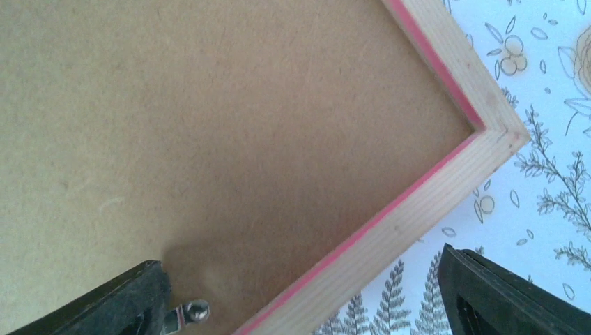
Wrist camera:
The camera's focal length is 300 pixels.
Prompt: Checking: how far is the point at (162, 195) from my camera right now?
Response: about 0.108 meters

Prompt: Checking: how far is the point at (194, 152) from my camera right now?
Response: about 0.110 meters

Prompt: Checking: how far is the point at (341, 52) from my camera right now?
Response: about 0.118 meters

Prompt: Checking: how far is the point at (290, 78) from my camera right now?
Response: about 0.115 meters

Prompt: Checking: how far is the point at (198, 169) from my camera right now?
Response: about 0.110 meters

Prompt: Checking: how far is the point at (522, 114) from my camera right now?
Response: about 0.133 meters

